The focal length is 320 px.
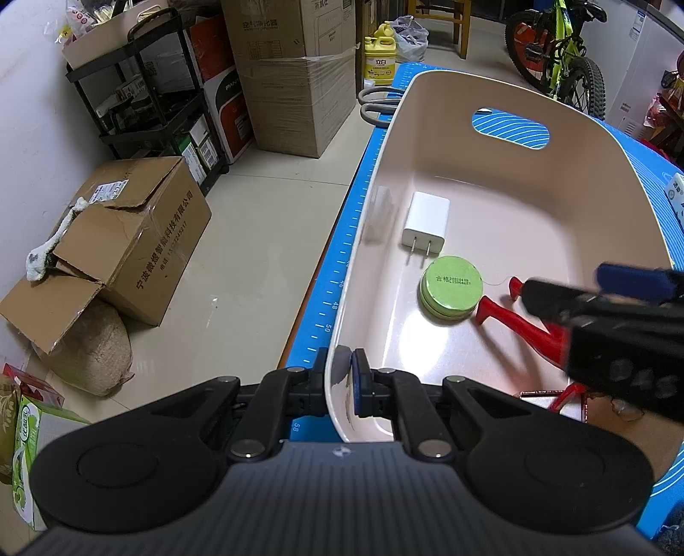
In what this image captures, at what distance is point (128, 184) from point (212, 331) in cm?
44.8

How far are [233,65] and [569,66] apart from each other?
1.09 metres

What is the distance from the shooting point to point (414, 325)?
0.23 metres

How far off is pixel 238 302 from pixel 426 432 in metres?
0.76

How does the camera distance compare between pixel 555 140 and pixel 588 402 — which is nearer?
pixel 588 402

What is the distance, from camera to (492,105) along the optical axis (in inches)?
9.34

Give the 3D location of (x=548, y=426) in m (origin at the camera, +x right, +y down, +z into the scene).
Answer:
(0.045, 0.032, 0.054)

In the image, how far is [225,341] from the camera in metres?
0.72

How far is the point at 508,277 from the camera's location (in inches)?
10.00

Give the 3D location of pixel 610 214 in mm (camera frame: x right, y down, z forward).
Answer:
(233, -56, 201)

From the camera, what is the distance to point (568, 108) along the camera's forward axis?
0.20 m

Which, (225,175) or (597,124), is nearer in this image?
(597,124)

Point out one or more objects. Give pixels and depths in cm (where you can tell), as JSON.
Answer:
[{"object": "white charger", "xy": [427, 224], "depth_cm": 25.5}, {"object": "beige bin", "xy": [632, 180]}, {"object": "green tin", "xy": [451, 288], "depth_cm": 22.8}]

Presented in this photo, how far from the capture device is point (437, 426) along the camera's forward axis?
67mm

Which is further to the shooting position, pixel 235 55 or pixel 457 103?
pixel 235 55

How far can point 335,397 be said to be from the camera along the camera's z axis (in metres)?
0.11

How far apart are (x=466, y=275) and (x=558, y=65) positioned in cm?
108.2

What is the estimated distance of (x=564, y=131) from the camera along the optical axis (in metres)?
0.22
